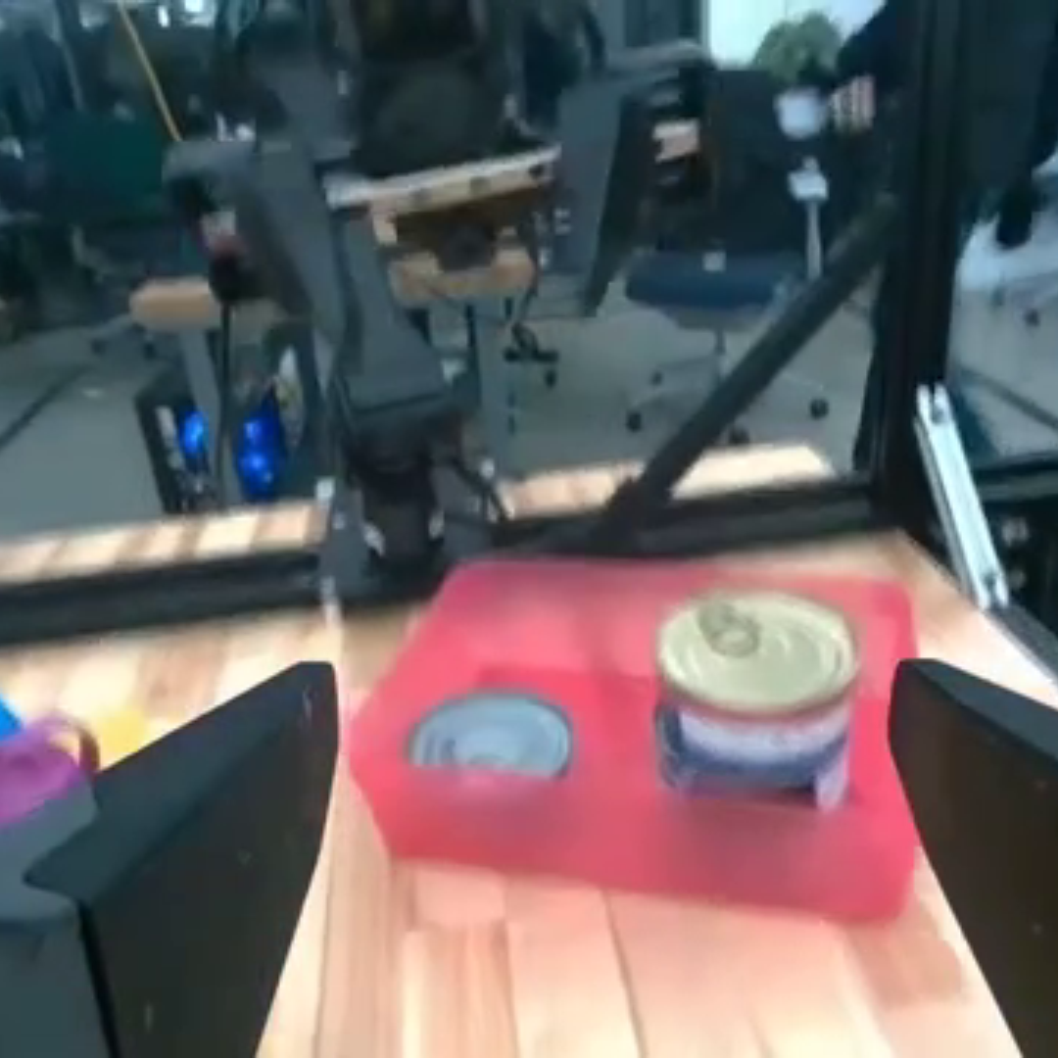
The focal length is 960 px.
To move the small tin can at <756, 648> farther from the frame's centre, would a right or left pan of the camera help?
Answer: Left
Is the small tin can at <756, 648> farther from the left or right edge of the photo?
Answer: Left
